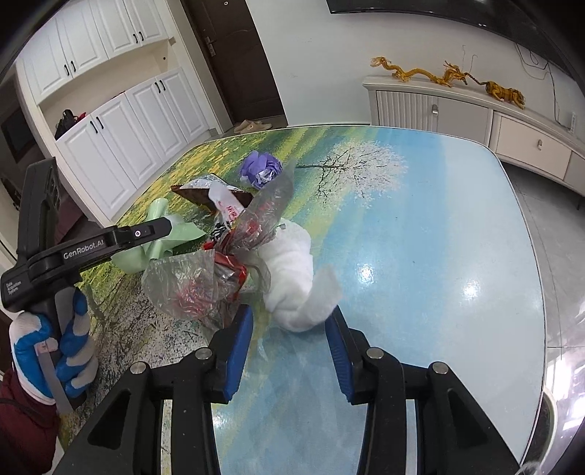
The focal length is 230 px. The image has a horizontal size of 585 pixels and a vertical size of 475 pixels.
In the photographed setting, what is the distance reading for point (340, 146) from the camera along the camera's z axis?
257mm

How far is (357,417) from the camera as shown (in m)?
0.089

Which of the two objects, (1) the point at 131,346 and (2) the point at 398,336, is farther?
(1) the point at 131,346

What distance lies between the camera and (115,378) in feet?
0.437

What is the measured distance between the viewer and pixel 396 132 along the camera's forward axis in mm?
251

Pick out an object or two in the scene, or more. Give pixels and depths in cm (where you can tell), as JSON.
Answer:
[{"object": "blue-and-white glove", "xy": [76, 343]}, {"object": "clear wrapper", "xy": [205, 278]}, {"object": "worktop", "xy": [439, 238], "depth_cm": 14.1}]

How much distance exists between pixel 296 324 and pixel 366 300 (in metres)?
0.048

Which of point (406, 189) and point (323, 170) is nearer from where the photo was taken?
point (406, 189)

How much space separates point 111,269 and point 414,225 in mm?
358

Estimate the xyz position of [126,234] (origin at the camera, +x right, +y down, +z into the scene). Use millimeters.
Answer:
(-129, -16, 145)

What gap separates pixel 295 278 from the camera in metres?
0.117

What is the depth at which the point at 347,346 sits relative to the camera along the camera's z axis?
80mm

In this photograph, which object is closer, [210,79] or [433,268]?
[433,268]

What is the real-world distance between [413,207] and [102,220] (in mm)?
1956

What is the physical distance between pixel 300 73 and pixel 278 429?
1.530m

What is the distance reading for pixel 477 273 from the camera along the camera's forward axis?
0.114 m

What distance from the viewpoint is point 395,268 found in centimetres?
13.8

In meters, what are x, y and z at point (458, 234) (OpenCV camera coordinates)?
(0.130, -0.016, 0.137)
